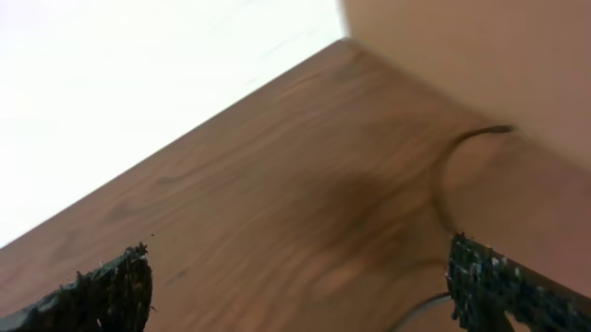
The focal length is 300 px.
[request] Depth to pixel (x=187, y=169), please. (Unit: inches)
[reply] 18.0 inches
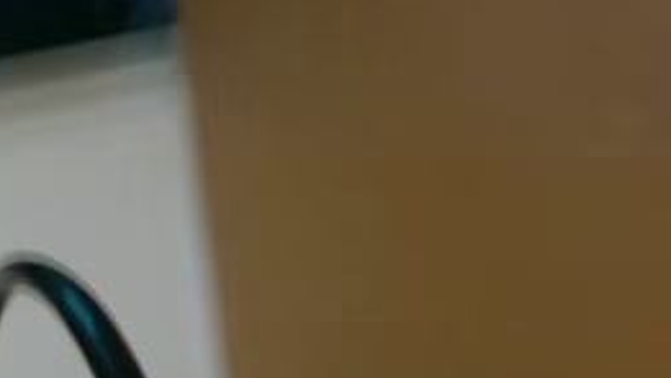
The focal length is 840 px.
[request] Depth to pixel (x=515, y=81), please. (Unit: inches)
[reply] 15.4 inches
